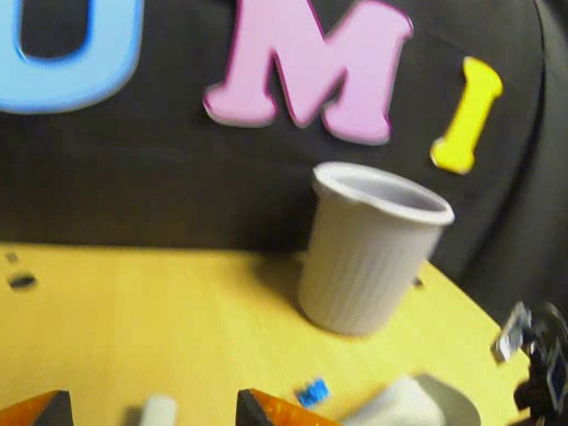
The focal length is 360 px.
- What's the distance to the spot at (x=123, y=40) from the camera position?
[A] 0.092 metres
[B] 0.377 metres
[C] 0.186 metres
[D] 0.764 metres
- [B]
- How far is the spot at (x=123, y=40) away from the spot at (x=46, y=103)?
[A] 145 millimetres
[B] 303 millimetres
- [A]
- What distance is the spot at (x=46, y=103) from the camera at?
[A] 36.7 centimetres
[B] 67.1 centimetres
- [A]
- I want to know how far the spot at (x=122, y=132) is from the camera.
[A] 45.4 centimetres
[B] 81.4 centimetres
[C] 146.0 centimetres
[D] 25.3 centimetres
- [A]
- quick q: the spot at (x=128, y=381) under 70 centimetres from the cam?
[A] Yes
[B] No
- [A]
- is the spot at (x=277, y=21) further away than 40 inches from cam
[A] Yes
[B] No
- [B]
